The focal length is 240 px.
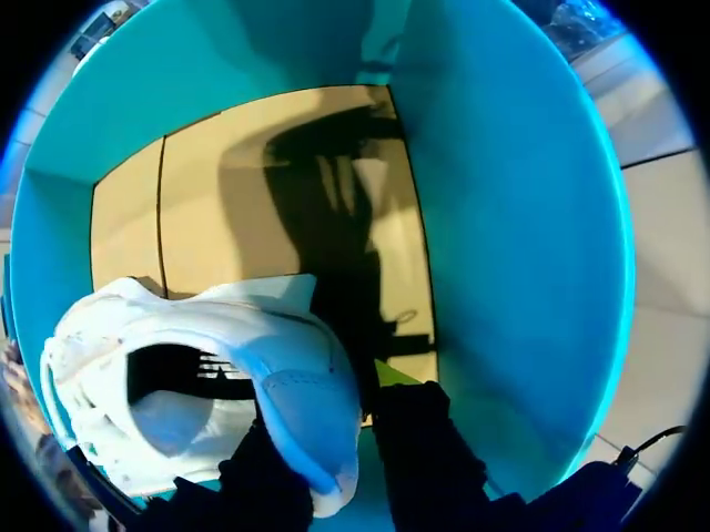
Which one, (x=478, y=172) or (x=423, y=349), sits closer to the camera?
(x=478, y=172)

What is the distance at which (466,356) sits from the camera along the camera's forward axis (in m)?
0.119

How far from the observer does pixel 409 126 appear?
5.55 inches

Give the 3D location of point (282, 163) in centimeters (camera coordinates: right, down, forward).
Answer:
(-5.2, -7.9, 15.3)

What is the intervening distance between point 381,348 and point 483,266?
95 mm

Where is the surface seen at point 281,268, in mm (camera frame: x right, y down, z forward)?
(-49, -2, 155)

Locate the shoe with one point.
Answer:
[283, 356]

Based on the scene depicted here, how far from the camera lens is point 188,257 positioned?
0.151 metres

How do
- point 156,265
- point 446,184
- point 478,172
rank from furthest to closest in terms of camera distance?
point 156,265 > point 446,184 > point 478,172

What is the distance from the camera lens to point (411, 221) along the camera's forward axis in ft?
0.521

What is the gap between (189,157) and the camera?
0.485ft

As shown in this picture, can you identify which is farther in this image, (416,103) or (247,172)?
(247,172)

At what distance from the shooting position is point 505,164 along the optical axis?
66 millimetres

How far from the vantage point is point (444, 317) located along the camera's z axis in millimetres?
147

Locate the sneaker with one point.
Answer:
(295,384)

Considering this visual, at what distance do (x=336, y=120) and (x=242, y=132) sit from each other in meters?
0.077

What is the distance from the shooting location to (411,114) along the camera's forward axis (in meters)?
0.133

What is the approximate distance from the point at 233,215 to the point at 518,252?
6.76 inches

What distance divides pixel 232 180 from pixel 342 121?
9.5cm
